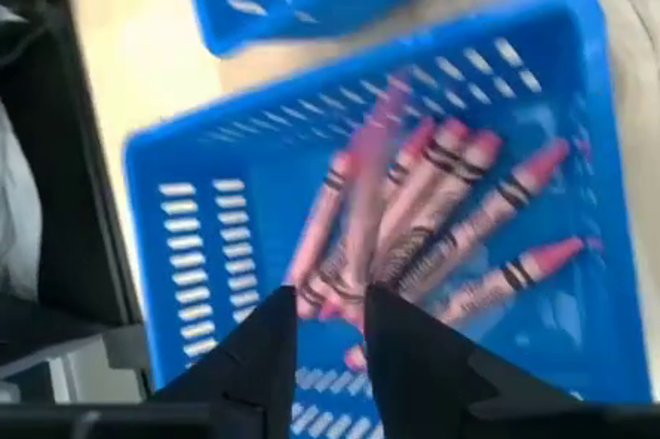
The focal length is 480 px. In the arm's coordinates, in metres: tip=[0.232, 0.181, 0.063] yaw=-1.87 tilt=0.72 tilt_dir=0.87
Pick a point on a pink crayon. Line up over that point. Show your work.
Pink crayon: pixel (481, 292)
Where the gripper would land: (439, 262)
Offset right in the picture ~ 0.013 m
Offset up in the picture ~ -0.009 m
Picture right, in the arm's axes = (cos(yaw), sin(yaw)) = (cos(-1.87), sin(-1.87)) = (-0.295, -0.956)
Picture up, in the arm's axes = (-sin(yaw), cos(yaw)) = (0.956, -0.295)
Move = offset right * picture right + offset up * picture up = 0.013 * (-0.295, -0.956) + (-0.009) * (0.956, -0.295) = (-0.012, -0.010) m
Target = tip + move = (0.232, 0.181) + (-0.012, -0.010) = (0.220, 0.171) m
Distance to move = sqrt((-0.012)**2 + (-0.010)**2) = 0.016 m
Lined up to begin with (within 0.02 m)? 0.016 < 0.02, so yes
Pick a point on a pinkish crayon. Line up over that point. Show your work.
Pinkish crayon: pixel (451, 192)
Where the gripper would land: (439, 262)
Offset right in the picture ~ 0.003 m
Offset up in the picture ~ 0.023 m
Picture right, in the arm's axes = (cos(yaw), sin(yaw)) = (cos(-1.87), sin(-1.87)) = (-0.295, -0.956)
Picture up, in the arm's axes = (-sin(yaw), cos(yaw)) = (0.956, -0.295)
Move = offset right * picture right + offset up * picture up = 0.003 * (-0.295, -0.956) + 0.023 * (0.956, -0.295) = (0.021, -0.010) m
Target = tip + move = (0.232, 0.181) + (0.021, -0.010) = (0.253, 0.171) m
Distance to move = sqrt(0.021**2 + (-0.010)**2) = 0.023 m
Lined up to begin with (within 0.02 m)? 0.023 >= 0.02, so no
